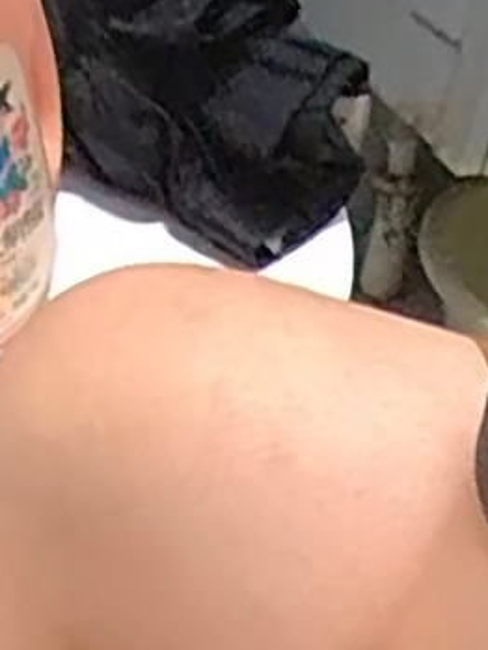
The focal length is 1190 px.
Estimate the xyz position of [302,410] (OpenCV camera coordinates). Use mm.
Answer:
(19, 28, 391)

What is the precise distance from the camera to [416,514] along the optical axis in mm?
381

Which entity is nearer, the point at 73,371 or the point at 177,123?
the point at 73,371

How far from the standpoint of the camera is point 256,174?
0.633m

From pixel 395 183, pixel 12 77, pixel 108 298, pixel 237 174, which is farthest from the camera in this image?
pixel 395 183

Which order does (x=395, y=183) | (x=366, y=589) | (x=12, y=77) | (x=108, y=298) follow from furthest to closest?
(x=395, y=183), (x=12, y=77), (x=108, y=298), (x=366, y=589)

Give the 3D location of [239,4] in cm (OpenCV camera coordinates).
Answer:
(-0.3, -16.4, 63.7)

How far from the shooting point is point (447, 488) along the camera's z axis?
38.5 centimetres

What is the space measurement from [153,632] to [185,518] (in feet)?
0.141

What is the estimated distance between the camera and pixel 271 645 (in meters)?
0.381

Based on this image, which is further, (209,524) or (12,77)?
(12,77)

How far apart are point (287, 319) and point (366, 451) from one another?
54 mm

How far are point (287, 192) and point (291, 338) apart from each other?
245 mm

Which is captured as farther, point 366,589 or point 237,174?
point 237,174

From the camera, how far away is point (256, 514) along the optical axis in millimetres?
383

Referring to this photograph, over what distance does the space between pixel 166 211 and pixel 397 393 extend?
27.0cm

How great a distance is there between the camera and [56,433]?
1.334 feet

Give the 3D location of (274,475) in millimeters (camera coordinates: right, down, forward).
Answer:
(10, 49, 384)

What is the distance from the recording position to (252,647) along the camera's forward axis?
0.382 metres

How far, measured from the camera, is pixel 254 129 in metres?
0.631

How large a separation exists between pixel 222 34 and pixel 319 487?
32.5cm

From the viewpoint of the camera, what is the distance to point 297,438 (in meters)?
0.388

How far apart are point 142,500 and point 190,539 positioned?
0.021 m
